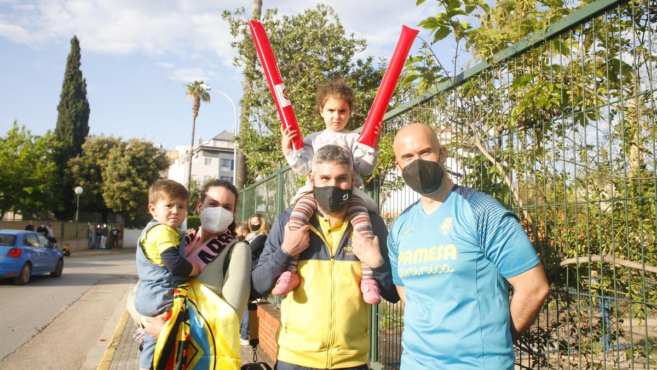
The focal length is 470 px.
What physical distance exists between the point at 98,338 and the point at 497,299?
25.8ft

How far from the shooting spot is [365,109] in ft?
35.3

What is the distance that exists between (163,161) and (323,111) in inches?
1735

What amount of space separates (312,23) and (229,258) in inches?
381

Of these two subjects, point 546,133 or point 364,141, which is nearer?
point 546,133

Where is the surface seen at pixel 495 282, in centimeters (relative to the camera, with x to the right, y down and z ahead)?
(74, 43, 210)

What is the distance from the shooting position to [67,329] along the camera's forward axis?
8711mm

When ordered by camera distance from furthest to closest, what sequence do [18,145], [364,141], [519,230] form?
[18,145] > [364,141] > [519,230]

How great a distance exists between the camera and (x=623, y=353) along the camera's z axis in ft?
7.43

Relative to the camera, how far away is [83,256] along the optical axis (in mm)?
29797

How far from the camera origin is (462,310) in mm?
2115

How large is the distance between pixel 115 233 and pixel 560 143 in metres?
40.2

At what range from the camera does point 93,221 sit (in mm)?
46438

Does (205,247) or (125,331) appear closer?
(205,247)

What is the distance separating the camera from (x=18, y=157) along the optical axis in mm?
37250

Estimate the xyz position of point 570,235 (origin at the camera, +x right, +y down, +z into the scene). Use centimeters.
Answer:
(125, 26, 246)

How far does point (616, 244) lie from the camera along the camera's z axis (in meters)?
2.25

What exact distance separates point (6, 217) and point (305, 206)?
49526 mm

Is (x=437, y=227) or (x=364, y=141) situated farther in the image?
(x=364, y=141)

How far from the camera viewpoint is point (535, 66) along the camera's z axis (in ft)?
9.09

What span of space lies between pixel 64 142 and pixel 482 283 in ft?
160

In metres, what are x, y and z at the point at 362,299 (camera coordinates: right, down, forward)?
(0.19, 0.65, 2.71)

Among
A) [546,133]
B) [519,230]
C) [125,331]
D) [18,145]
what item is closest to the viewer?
[519,230]
